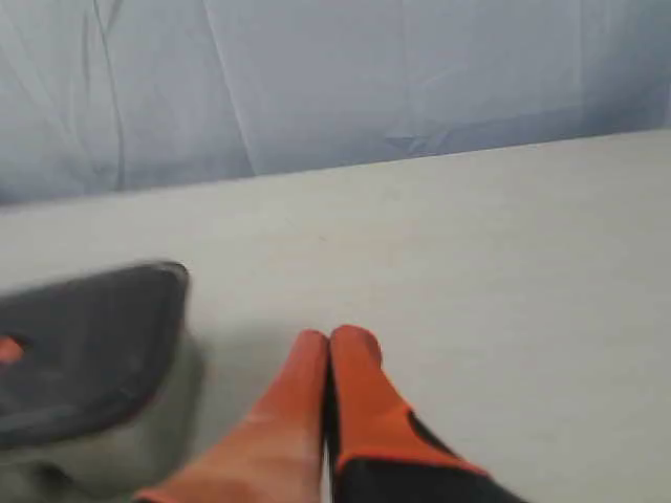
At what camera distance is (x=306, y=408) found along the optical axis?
0.082m

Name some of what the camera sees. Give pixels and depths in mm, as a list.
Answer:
- lid (85, 347): 332 mm

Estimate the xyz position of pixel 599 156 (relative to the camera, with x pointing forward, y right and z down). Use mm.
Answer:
(571, 291, -81)

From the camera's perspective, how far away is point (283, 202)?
1.986 ft

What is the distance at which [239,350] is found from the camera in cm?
40.5

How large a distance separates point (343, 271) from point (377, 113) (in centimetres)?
30.5

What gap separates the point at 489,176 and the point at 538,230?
11.8 centimetres

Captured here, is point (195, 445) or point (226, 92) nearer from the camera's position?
point (195, 445)

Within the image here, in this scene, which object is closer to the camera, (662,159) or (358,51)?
(662,159)

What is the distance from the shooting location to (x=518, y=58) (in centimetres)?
64.9

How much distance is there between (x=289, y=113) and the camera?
2.310 ft

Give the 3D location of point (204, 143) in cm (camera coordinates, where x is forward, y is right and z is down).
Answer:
(73.5, -18.2, -12.4)

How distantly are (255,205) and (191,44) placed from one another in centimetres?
23.3

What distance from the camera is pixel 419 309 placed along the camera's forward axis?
408 mm

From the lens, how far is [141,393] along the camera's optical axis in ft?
0.972

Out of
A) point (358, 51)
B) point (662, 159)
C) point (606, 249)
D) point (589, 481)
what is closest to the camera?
point (589, 481)

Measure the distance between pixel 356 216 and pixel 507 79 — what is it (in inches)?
11.43

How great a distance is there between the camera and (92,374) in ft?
1.009
